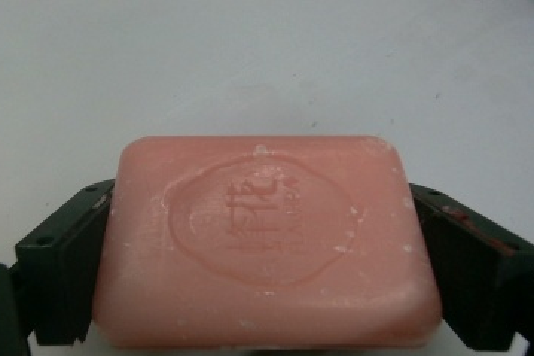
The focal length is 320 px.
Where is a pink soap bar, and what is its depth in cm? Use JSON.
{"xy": [265, 253], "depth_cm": 6.8}
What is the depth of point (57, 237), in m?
0.064
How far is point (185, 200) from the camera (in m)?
0.073
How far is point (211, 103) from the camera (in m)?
0.128
